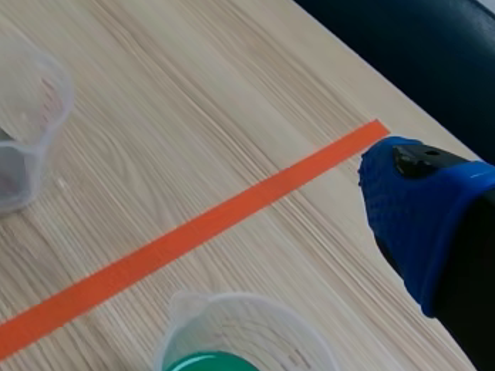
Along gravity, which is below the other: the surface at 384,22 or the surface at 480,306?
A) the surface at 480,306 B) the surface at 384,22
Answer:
B
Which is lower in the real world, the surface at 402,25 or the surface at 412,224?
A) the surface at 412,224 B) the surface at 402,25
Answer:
B
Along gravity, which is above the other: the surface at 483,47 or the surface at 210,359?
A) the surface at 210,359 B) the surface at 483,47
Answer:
B
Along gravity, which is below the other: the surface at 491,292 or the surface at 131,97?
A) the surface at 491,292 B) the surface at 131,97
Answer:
B
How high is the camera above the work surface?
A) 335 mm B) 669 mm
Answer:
A
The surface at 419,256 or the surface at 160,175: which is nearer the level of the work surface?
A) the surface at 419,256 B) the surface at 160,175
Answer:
B
